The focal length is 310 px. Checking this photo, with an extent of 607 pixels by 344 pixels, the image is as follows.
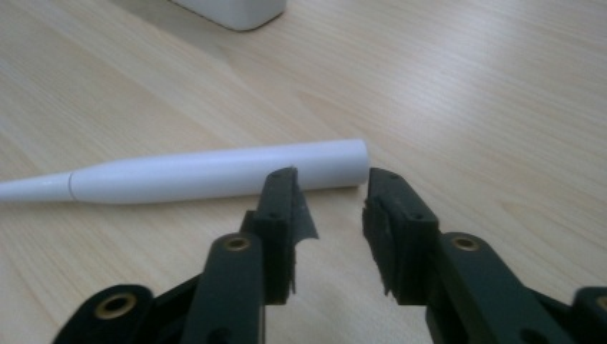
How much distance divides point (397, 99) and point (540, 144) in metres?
0.096

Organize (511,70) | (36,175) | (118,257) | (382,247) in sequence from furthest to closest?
1. (511,70)
2. (36,175)
3. (118,257)
4. (382,247)

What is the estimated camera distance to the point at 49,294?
0.474 ft

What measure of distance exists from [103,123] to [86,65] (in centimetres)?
7.0

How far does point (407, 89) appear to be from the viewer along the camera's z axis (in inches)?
9.00

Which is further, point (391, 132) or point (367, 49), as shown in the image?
point (367, 49)

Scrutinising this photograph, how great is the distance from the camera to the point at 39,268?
151mm

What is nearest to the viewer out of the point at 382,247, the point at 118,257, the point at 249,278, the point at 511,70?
the point at 249,278

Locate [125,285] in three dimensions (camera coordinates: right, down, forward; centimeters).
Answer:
(-3.5, 2.2, 6.1)

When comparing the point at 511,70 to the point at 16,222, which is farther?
the point at 511,70

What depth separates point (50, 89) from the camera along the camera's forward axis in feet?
0.725

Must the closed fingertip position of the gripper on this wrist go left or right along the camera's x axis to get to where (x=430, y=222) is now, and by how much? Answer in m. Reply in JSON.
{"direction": "right", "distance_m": 0.021}

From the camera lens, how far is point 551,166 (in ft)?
0.628

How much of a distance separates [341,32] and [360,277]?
209 millimetres

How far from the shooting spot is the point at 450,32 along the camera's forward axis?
0.892 ft

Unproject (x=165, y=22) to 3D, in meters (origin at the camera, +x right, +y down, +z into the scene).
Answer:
(-0.120, -0.132, 0.271)

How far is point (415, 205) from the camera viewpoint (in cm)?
8.1

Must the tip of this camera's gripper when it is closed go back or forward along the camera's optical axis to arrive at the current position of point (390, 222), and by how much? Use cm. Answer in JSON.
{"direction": "back", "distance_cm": 3.1}

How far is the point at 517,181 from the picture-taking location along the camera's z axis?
0.185 metres

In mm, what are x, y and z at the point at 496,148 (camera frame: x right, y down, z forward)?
(125, -16, 199)

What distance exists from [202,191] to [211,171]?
0.012 m

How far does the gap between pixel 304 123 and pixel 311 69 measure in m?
0.057

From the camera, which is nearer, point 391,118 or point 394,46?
point 391,118

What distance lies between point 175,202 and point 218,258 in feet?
0.391

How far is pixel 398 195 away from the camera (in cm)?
8.6

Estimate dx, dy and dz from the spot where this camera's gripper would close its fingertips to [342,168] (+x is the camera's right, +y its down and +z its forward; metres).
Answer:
(0.012, -0.011, 0.051)

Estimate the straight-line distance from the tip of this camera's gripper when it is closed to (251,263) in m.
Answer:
0.053
